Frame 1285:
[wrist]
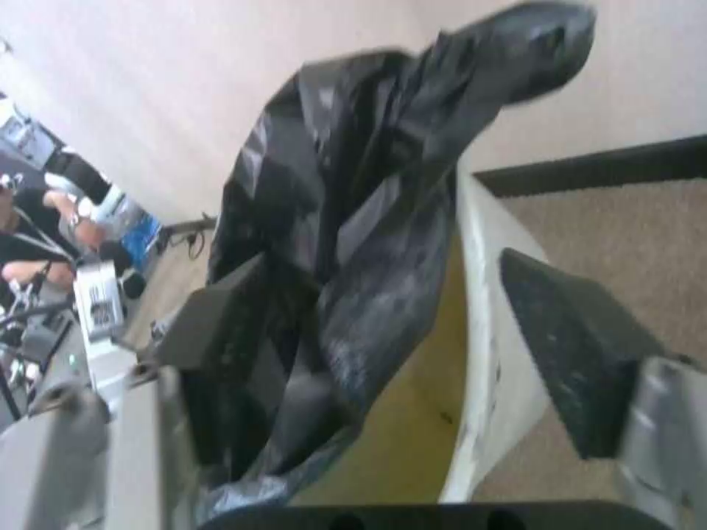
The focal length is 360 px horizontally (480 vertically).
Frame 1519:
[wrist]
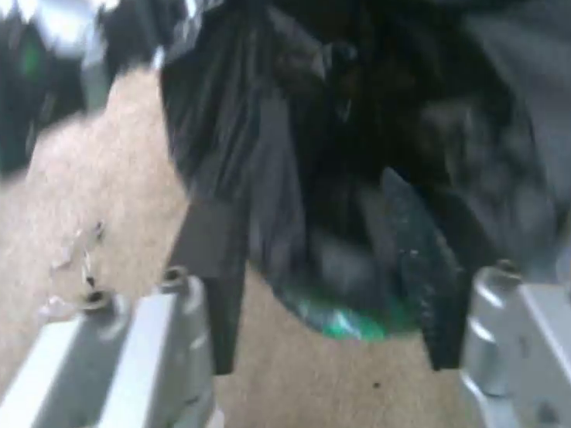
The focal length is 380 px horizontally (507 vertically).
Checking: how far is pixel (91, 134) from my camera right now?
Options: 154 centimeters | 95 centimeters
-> 95 centimeters
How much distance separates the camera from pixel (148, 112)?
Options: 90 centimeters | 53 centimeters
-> 90 centimeters
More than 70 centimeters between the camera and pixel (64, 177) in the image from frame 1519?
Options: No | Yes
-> Yes
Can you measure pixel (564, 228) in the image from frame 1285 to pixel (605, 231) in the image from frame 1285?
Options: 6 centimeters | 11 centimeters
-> 6 centimeters
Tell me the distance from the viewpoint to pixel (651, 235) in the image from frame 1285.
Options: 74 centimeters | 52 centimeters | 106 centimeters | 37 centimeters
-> 52 centimeters
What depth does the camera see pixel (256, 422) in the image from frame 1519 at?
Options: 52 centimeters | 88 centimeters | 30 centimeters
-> 52 centimeters
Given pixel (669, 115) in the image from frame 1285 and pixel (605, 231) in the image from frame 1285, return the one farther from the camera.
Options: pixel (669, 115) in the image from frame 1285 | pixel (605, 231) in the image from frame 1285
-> pixel (605, 231) in the image from frame 1285
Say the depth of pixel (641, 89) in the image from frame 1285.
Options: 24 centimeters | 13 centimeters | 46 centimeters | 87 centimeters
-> 46 centimeters
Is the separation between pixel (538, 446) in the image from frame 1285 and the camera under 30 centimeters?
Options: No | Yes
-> No
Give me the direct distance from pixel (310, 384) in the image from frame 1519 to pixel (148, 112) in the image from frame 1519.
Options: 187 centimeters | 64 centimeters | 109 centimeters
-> 64 centimeters
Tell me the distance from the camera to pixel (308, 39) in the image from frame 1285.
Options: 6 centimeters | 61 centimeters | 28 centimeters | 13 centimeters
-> 61 centimeters
